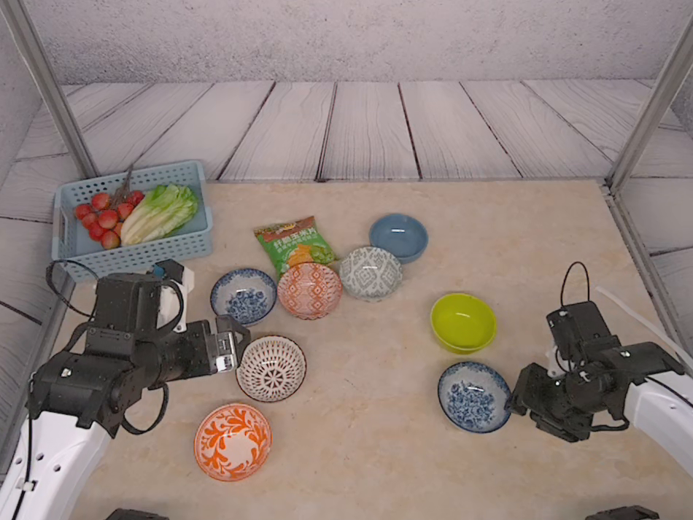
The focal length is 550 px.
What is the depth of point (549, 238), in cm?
114.1
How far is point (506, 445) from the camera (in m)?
0.86
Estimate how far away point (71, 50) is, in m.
1.03
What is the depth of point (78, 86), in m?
1.09
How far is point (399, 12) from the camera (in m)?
0.97
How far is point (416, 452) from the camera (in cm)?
85.6
